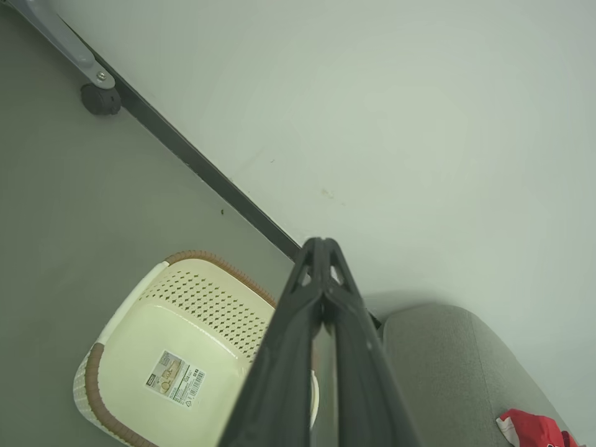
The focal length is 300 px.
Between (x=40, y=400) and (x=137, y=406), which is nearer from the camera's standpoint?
(x=40, y=400)

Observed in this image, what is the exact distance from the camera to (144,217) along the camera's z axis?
53.5cm

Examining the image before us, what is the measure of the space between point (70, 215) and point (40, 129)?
0.479 feet

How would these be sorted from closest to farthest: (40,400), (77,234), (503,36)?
(40,400)
(503,36)
(77,234)

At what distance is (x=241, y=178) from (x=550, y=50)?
55.4 cm

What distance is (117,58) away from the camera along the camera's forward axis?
1.794ft

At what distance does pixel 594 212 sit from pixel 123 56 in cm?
89.0

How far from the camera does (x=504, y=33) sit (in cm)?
38.9

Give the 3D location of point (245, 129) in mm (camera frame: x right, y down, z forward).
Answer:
(-96, -175, 573)

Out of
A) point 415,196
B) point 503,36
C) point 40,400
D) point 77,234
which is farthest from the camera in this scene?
point 415,196

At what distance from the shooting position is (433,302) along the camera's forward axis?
0.722 meters

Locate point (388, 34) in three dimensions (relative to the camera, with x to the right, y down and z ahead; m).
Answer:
(0.131, -0.273, 0.428)

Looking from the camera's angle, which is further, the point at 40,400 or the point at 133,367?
the point at 133,367

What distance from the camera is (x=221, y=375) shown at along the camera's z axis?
50.6 centimetres

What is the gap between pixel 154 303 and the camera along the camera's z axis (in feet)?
1.568

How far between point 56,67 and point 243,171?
1.186 feet

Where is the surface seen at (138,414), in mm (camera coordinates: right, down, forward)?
(-218, 261, 401)

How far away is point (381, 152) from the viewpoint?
0.534 meters

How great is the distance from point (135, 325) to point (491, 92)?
0.642m

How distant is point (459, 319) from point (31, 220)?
790 mm

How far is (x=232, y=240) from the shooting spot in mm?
650

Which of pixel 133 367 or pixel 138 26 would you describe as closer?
pixel 133 367

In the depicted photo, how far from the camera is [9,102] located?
1.491ft
